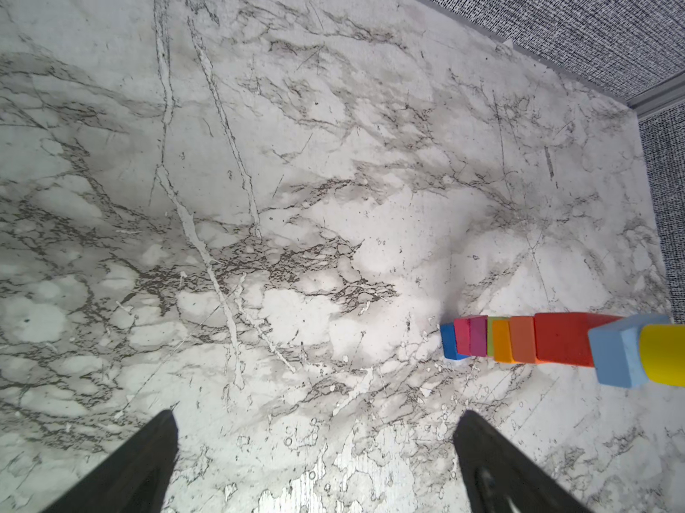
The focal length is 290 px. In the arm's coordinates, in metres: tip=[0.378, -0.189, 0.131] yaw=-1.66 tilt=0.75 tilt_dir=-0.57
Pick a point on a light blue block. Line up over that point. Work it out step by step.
Light blue block: at (613, 339)
Spot straight below the gripper: (244, 370)
Error right in the picture ≈ 0.172 m
Error up in the picture ≈ 0.022 m
Picture right, in the arm's axes = (cos(yaw), sin(yaw)) = (cos(-1.66), sin(-1.66)) = (-0.089, -0.996)
Picture up, in the arm's axes = (-sin(yaw), cos(yaw)) = (0.996, -0.089)
Move = error right · picture right + error up · picture up = 0.172 · (-0.089, -0.996) + 0.022 · (0.996, -0.089) = (0.007, -0.173) m
Target = tip + move = (0.378, -0.189) + (0.007, -0.173) = (0.385, -0.362) m
Length of the move = √(0.007² + (-0.173)²) = 0.173 m
Lined up already (within 0.02 m)? 0.173 ≥ 0.02, so no
